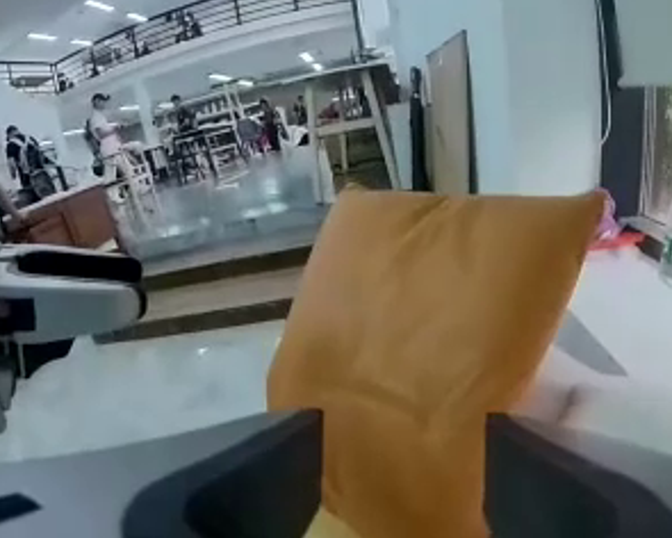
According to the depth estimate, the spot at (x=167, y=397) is 127.4cm from the camera.
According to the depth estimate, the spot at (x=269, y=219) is 217.6cm from the camera.
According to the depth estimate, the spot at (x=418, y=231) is 42.2cm from the camera.
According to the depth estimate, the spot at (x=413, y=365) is 36.3cm from the camera.
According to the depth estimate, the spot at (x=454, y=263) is 37.7cm from the camera.
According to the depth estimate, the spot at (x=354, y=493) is 36.9cm from the camera.
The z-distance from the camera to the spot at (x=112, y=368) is 152.0cm.
